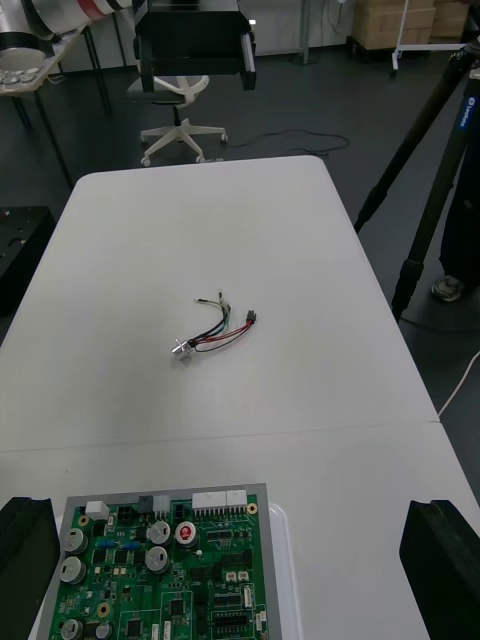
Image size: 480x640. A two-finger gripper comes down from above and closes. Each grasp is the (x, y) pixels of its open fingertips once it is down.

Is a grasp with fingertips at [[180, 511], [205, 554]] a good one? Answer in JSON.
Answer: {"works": true}

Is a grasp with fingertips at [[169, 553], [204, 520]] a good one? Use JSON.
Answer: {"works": false, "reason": "blocked"}

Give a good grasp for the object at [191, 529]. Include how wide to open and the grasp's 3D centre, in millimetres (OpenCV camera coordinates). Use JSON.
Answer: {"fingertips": [[185, 556], [195, 518]], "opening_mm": 30, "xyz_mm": [-38, 190, 343]}

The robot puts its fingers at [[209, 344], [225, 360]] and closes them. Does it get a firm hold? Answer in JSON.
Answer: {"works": false, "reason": "finger_hits_object"}

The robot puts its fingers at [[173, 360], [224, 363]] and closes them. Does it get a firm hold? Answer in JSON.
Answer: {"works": false, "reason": "slips"}

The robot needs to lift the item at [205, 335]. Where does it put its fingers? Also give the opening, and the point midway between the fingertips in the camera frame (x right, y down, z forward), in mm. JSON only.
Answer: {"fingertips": [[181, 341], [218, 353]], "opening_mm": 73, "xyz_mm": [-61, 46, 687]}

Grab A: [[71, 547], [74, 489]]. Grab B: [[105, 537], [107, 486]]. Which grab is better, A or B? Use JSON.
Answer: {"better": "B", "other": "misses"}

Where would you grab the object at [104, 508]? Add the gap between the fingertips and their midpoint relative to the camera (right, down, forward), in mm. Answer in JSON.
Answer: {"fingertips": [[97, 531], [101, 494]], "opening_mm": 33, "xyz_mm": [-125, 177, 361]}

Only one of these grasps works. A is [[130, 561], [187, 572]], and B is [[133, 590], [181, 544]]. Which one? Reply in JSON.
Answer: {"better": "A", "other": "blocked"}

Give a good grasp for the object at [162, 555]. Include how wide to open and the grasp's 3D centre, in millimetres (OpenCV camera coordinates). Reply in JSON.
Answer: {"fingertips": [[153, 588], [169, 513]], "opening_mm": 58, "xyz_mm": [-63, 198, 339]}

